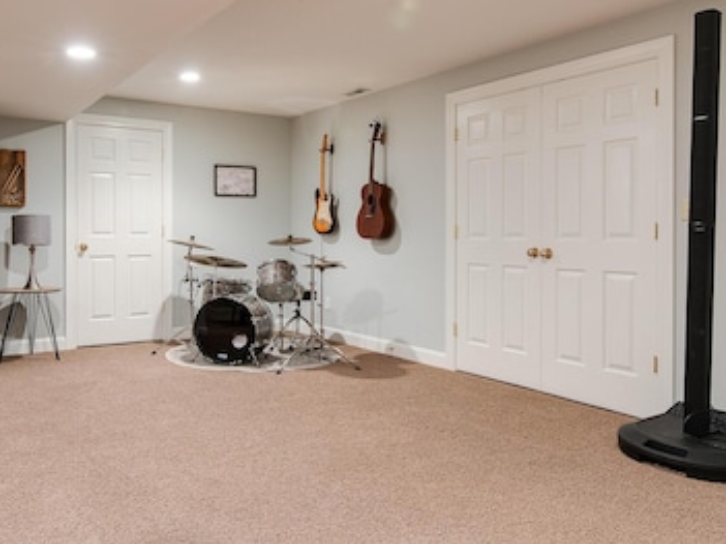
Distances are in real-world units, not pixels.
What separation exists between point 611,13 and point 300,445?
9.77 feet

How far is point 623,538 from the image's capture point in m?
2.48

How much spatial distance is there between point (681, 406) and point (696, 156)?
1350mm

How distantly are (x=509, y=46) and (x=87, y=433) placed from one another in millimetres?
3594

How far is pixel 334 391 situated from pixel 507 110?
2304 millimetres

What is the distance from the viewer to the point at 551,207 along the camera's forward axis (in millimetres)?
4436

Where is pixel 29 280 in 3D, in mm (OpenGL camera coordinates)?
(-2735, -68, -5143)

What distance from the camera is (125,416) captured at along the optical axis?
3.75m

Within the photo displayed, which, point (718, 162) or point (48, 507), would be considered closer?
point (48, 507)

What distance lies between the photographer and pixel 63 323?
563cm

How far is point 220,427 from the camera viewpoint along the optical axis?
362 centimetres

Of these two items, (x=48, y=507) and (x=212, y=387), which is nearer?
(x=48, y=507)

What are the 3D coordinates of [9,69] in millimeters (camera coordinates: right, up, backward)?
(-2179, 1246, -3763)

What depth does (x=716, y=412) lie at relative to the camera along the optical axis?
361cm

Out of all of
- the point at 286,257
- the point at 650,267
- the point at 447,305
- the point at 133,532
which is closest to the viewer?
the point at 133,532

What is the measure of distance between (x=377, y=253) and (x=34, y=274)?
301 cm

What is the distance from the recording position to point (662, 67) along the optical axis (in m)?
3.76

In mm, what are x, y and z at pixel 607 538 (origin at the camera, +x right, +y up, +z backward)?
(843, -930, -2474)

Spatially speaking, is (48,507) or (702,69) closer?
(48,507)

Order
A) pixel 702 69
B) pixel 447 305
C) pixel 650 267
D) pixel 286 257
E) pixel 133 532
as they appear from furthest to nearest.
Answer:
pixel 286 257 → pixel 447 305 → pixel 650 267 → pixel 702 69 → pixel 133 532

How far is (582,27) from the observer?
4.10 metres

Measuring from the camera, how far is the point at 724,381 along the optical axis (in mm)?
3611

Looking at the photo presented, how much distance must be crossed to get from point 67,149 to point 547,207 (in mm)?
4052
